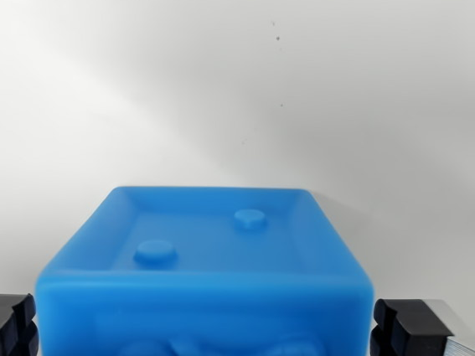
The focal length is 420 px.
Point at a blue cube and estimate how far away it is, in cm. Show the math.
Location: (185, 291)
Endpoints: (36, 291), (372, 291)
Span in the image = 372 − 36 = 336 px
Real span ≈ 5.6 cm
Distance from the camera = focal length × real span ÷ span in the image = 420 × 5.6 ÷ 336 = 7.0 cm
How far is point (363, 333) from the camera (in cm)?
7.4
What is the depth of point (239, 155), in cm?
11.6
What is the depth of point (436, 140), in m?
0.114
